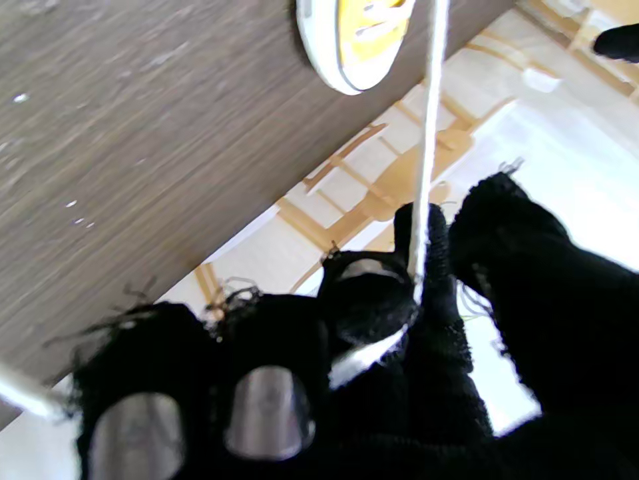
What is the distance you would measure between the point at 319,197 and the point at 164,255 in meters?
0.200

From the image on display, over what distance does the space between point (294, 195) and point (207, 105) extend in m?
0.227

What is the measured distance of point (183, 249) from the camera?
1.357ft

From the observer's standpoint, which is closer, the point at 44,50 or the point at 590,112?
the point at 44,50

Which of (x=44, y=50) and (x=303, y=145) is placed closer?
(x=44, y=50)

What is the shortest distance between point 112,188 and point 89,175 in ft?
0.085

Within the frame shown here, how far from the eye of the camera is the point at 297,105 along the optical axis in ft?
1.163

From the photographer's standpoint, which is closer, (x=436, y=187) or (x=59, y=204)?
(x=59, y=204)

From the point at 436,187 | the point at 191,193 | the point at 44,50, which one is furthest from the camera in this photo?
the point at 436,187

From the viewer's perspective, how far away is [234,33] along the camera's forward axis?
234mm

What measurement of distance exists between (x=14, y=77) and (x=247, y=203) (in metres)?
0.284

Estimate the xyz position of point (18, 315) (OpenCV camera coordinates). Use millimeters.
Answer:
(-244, 61, 288)

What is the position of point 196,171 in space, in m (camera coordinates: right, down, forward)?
(-0.108, -0.060, 0.320)

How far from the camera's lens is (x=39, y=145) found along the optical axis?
0.193 metres

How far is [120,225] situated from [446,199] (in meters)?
0.370

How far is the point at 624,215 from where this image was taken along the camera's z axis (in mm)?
465

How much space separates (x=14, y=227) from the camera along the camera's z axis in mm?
220

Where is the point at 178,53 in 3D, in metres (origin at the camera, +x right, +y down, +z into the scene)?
(-0.084, -0.110, 0.216)

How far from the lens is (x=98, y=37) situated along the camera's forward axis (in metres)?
0.173

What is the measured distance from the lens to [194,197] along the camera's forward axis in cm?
34.8

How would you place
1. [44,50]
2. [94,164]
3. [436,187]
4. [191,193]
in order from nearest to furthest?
[44,50]
[94,164]
[191,193]
[436,187]

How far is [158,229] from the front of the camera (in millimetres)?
345

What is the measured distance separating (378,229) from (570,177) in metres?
0.267
